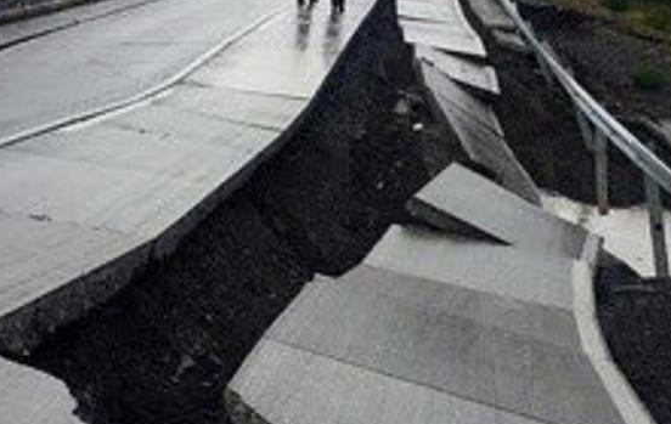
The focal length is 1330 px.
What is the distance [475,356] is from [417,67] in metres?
13.0

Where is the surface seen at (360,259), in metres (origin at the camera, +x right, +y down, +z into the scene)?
(0.22, 0.41, 11.70)

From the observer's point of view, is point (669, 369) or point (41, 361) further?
point (669, 369)

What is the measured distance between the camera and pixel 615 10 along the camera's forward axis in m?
55.3

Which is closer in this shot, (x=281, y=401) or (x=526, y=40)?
(x=281, y=401)

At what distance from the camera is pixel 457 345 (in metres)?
7.35

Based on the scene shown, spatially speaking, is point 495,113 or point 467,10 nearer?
point 495,113

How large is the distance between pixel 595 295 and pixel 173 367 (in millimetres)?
3720

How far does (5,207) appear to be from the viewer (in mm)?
8993

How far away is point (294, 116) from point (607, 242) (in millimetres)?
4364

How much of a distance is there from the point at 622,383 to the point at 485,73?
14.4m

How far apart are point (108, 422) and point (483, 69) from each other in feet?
53.0

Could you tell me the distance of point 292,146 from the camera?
45.0ft

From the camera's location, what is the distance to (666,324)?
370 inches

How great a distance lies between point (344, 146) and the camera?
50.1ft

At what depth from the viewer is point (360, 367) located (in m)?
6.59

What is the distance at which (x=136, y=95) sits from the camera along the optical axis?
1510 centimetres

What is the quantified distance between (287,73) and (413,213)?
7.79 meters

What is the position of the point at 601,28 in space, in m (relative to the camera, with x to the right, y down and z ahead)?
(8.11, -5.61, 40.56)

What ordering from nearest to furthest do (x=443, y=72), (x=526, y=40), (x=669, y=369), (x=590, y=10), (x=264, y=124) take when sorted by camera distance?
1. (x=669, y=369)
2. (x=264, y=124)
3. (x=443, y=72)
4. (x=526, y=40)
5. (x=590, y=10)

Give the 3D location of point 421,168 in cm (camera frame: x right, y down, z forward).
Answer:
(98, -50, 1521)

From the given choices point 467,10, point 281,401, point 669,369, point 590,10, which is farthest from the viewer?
point 590,10

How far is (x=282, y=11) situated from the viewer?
2692cm
